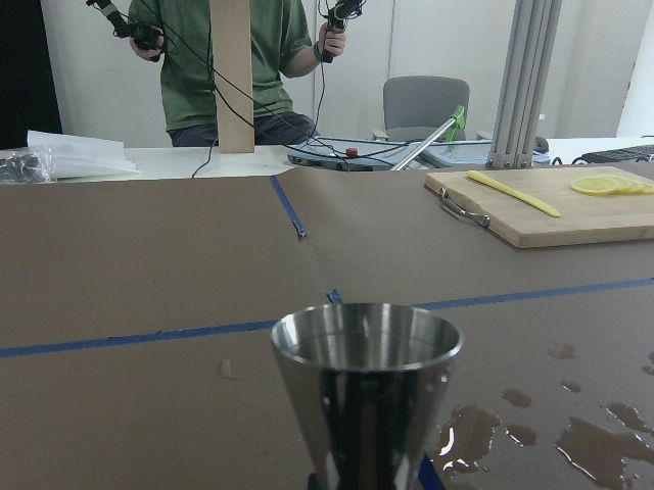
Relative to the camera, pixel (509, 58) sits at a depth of 28.4 inches.
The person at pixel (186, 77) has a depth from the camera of 61.8 inches.
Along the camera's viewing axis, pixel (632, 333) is 13.8 inches out.
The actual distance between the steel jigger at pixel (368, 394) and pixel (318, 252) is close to 12.6 inches.
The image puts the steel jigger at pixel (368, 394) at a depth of 5.9 inches.
